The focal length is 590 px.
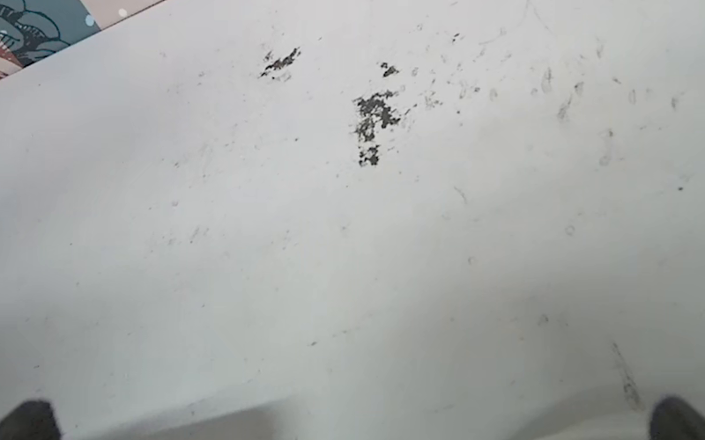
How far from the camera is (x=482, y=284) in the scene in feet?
0.80

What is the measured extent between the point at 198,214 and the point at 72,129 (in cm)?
16.1

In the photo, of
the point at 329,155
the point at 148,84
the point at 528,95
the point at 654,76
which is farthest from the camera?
the point at 148,84

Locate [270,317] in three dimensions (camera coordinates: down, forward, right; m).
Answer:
(0.037, 0.275, -0.036)

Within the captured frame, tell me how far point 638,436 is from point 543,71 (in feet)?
0.50

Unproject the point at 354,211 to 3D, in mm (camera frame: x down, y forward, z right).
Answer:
(-6, 285, 1)

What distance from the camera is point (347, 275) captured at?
26.9 cm

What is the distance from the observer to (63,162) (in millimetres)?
403

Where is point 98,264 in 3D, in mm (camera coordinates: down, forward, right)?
(20, 336, -139)

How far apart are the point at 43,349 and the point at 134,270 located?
0.181 feet

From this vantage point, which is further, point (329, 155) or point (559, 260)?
point (329, 155)

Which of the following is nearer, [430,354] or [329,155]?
[430,354]

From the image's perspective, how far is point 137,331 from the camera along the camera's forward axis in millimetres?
301

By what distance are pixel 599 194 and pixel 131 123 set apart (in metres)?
0.30

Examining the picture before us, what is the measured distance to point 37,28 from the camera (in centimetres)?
52.7

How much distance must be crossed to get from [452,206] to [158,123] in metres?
0.21

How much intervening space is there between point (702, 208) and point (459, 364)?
0.10 meters

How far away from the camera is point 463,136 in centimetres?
28.1

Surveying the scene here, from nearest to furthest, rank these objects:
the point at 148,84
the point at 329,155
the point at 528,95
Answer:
the point at 528,95
the point at 329,155
the point at 148,84

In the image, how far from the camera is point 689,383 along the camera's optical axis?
0.20 metres

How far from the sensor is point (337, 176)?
0.30 metres

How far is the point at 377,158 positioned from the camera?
0.970 ft

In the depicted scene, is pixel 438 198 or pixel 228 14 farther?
pixel 228 14
